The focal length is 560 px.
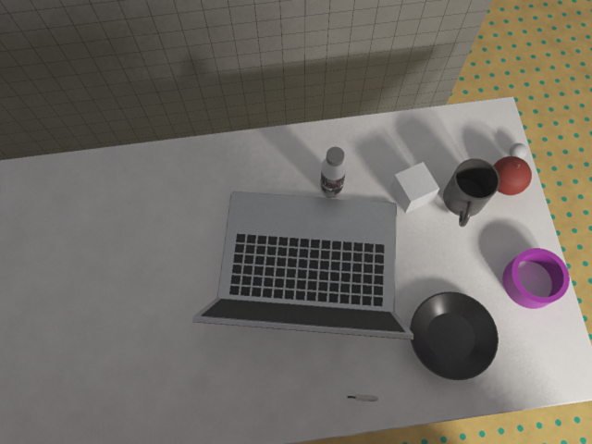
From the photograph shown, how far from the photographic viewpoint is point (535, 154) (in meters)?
1.88

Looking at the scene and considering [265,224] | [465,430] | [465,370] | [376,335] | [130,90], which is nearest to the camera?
[376,335]

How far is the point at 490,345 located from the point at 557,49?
1498 mm

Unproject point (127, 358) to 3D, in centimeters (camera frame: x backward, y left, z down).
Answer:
(-94.7, 28.3, 22.9)

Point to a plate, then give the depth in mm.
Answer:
[454,336], 950 mm

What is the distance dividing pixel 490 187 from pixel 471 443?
89.5cm

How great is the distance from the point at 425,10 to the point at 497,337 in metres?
0.68

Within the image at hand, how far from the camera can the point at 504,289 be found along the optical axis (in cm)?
98.1

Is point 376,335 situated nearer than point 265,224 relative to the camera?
Yes

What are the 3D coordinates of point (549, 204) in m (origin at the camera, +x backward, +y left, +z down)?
(-1.813, -0.816, -0.055)

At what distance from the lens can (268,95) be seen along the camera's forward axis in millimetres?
1398

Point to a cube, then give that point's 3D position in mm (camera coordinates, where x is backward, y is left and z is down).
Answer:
(414, 187), at (-987, -208, -61)

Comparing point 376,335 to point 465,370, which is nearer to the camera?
point 376,335

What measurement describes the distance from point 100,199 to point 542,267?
80.9 cm

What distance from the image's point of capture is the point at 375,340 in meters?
0.95

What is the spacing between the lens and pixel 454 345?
3.099ft

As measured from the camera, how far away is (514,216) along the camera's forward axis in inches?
40.45

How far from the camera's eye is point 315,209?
3.358 ft

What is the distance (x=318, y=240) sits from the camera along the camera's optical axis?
3.288 ft
